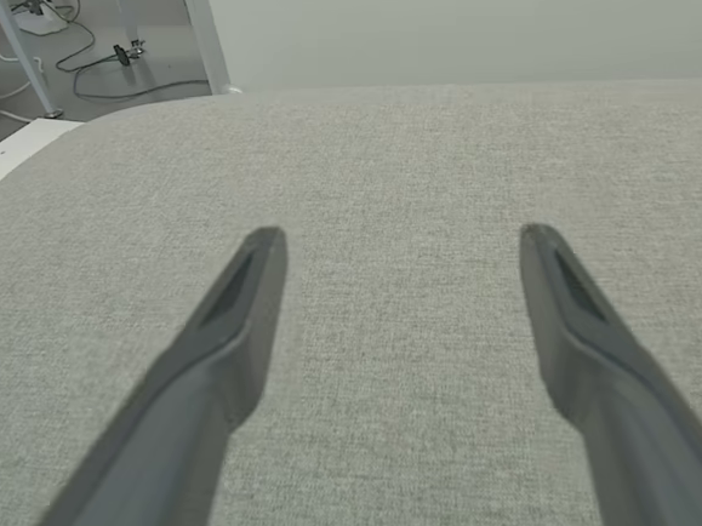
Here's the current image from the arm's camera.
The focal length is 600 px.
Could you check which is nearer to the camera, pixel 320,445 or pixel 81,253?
pixel 320,445

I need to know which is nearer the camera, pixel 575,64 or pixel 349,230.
pixel 349,230

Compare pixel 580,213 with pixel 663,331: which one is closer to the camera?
pixel 663,331

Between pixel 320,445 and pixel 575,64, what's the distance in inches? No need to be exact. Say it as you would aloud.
twenty-one inches

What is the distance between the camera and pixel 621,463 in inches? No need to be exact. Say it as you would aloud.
three inches

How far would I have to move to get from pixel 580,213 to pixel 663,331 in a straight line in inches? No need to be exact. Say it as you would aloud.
three inches

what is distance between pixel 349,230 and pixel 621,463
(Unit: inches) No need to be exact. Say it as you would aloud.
nine inches

